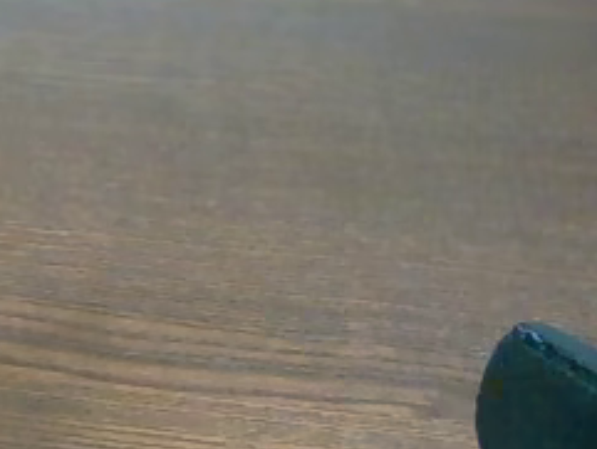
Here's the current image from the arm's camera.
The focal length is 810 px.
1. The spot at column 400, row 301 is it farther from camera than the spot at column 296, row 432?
Yes
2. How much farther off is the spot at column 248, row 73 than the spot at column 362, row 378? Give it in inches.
4.8
